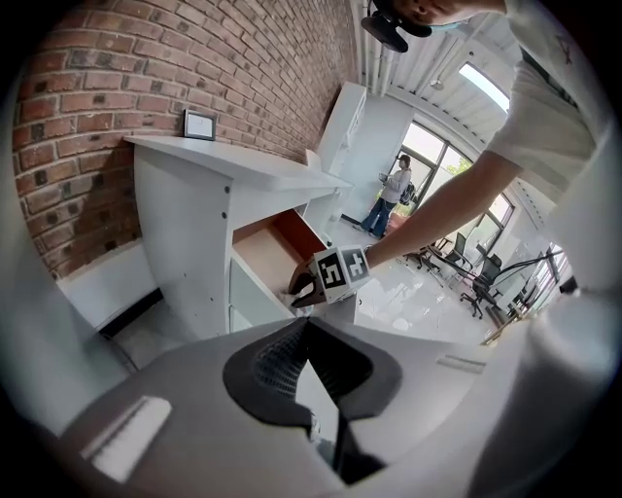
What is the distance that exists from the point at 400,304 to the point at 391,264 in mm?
855

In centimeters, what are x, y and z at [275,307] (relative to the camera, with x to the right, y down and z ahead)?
(-5.3, 9.7, 22.3)

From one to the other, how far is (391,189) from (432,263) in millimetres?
2114

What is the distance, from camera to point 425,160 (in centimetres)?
234.9

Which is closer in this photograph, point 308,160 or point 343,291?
point 343,291

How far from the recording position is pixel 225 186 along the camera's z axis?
15.0cm

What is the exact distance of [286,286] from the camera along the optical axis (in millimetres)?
397

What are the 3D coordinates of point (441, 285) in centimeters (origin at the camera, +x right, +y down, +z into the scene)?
(267.5, 75.6, 229.9)

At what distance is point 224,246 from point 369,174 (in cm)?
315.3

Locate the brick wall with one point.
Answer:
(146, 78)

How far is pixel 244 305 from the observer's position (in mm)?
253

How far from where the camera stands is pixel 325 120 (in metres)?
1.466

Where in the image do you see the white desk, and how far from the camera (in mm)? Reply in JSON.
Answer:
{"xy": [194, 195], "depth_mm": 174}

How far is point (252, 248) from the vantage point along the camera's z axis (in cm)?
38.6

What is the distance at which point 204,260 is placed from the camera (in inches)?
8.74

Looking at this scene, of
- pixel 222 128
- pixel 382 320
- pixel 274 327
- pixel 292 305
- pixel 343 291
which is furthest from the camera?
pixel 382 320

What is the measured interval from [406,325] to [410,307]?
32.8cm

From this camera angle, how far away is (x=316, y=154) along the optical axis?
162.4cm

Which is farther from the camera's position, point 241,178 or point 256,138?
point 256,138
